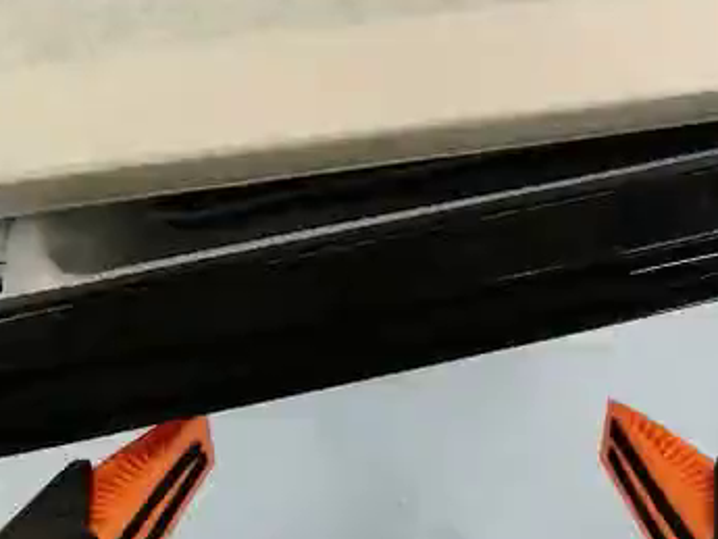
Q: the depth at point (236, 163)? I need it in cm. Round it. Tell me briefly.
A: About 14 cm from the camera.
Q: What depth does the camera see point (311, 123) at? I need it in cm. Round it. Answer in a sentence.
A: The camera is 13 cm from point (311, 123).
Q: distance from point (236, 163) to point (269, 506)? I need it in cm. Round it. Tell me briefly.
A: 87 cm
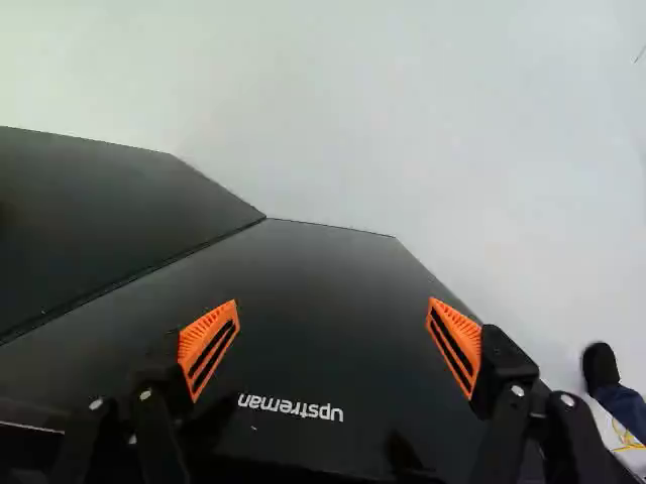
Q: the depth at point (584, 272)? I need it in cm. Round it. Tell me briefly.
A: About 89 cm from the camera.
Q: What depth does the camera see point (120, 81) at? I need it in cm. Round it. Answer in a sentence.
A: The camera is 77 cm from point (120, 81).
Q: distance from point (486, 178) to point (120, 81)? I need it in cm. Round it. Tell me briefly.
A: 127 cm
